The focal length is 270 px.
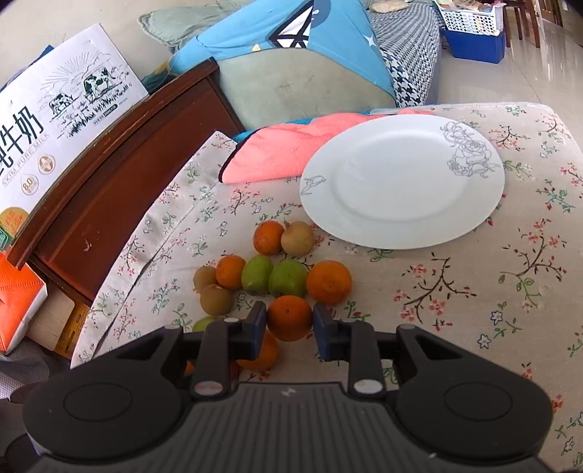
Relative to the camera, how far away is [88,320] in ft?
0.987

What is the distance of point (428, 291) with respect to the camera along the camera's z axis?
6.50 inches

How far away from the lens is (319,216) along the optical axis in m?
0.236

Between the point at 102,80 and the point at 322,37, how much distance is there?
371 millimetres

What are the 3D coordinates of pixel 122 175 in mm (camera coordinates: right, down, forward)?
(-252, -106, 350)

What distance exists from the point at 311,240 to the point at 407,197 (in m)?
0.095

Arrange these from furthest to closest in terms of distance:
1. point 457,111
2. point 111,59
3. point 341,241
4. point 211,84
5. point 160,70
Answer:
point 160,70
point 211,84
point 111,59
point 457,111
point 341,241

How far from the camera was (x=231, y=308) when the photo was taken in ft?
0.761

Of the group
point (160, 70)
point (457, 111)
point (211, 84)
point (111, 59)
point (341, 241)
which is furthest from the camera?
point (160, 70)

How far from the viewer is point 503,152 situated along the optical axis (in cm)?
20.7

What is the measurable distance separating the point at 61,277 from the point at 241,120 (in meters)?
0.462

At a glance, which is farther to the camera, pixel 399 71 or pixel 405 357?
pixel 399 71

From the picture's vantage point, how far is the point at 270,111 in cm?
48.7

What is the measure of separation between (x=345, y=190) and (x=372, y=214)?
0.046 meters

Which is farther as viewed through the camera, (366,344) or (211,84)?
(211,84)

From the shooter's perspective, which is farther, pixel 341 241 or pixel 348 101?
pixel 348 101

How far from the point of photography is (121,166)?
0.344 meters

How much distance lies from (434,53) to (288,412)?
1284mm

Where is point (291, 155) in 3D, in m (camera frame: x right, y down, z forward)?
(0.005, -0.110, 0.323)

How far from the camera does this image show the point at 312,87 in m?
0.404

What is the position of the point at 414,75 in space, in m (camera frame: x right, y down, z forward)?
(0.323, -0.430, 0.533)

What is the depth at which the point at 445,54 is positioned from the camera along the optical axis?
123.6 centimetres

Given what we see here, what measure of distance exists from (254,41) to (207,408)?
49.3cm
